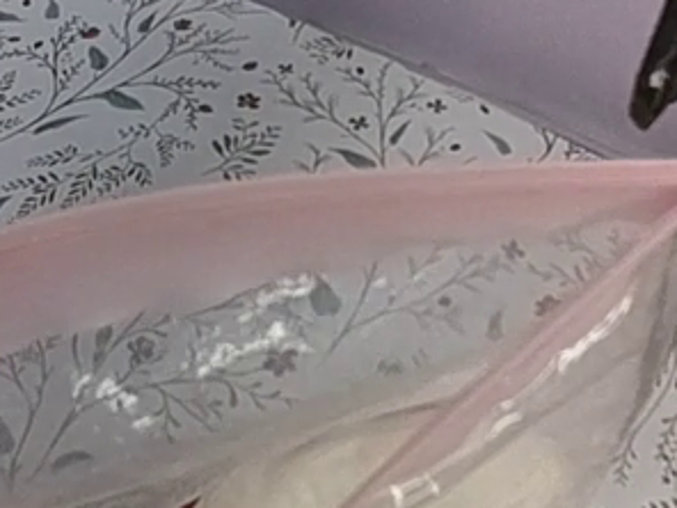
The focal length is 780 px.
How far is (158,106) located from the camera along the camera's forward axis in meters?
0.526

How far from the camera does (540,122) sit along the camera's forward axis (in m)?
0.613

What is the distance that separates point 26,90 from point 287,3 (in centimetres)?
25.4

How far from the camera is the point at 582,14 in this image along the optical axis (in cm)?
54.6

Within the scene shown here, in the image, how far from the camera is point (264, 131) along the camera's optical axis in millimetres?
520

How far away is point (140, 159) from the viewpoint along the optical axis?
0.495 m

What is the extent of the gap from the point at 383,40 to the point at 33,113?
30.0cm

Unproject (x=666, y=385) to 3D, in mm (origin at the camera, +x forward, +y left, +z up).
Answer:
(428, -193, -79)

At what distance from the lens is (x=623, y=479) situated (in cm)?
39.1

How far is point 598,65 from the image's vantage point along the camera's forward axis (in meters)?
0.569

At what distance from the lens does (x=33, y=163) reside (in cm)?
48.3

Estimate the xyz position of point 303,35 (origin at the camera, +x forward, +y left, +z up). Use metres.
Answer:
(0.590, 0.026, 0.170)

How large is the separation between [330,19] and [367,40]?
1.45 inches

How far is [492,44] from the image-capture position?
602mm

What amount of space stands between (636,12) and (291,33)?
0.265 meters

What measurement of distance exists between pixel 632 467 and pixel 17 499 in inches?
12.72

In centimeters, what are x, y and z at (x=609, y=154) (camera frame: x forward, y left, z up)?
(59.6, -21.7, 7.6)

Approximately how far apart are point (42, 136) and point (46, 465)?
23.3 centimetres
